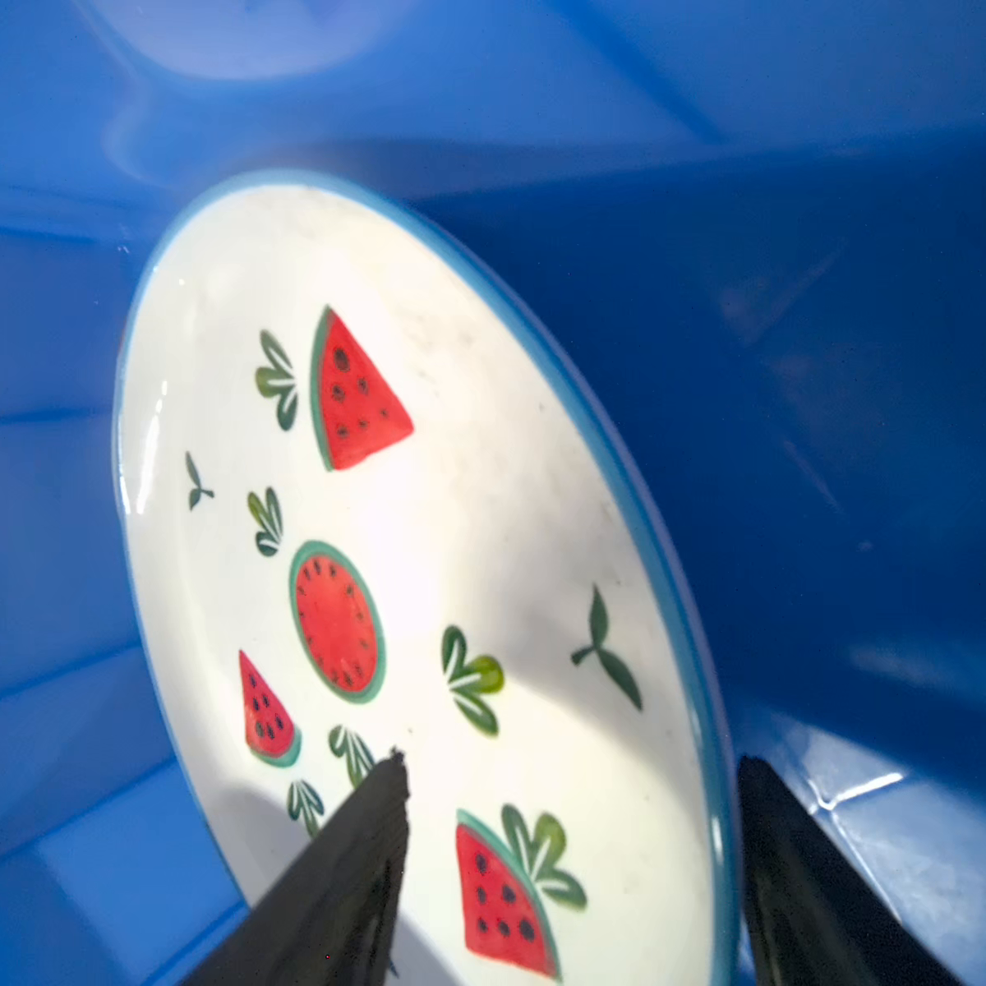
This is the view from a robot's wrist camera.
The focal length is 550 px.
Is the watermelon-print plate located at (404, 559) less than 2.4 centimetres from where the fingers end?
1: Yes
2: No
2

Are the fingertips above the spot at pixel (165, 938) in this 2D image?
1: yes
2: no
1

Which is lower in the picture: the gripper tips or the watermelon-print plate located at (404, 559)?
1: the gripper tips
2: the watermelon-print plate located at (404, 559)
1

